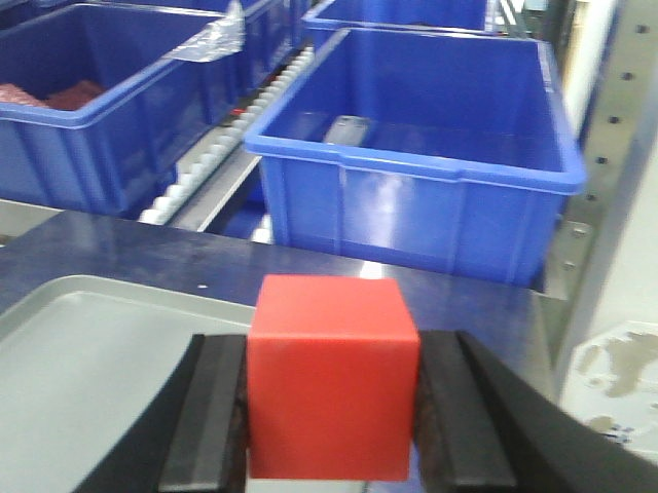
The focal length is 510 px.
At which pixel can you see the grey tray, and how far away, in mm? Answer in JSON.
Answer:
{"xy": [82, 359], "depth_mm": 422}

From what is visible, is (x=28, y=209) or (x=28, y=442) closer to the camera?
(x=28, y=442)

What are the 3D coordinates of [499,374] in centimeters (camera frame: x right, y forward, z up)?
(3.2, 9.6, -2.7)

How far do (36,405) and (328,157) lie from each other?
1.060ft

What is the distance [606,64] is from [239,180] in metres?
0.481

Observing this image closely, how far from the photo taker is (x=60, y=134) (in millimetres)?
588

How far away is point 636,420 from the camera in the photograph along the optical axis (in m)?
0.865

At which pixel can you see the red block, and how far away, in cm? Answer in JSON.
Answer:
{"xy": [331, 374], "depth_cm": 10.2}

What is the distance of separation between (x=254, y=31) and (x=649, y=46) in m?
0.710

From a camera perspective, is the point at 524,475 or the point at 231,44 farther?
the point at 231,44

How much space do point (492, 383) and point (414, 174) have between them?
1.330ft

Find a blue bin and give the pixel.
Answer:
(412, 154)

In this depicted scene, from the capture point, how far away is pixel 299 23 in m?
1.255

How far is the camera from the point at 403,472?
11.2cm

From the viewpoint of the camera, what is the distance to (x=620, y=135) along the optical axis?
22.71 inches

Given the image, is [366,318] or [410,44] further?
[410,44]

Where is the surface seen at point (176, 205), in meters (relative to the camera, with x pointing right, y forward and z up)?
(-0.221, 0.742, 0.036)

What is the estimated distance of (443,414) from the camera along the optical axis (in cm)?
9.1

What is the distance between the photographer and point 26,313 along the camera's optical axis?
18.08 inches

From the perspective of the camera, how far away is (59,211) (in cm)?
65.7
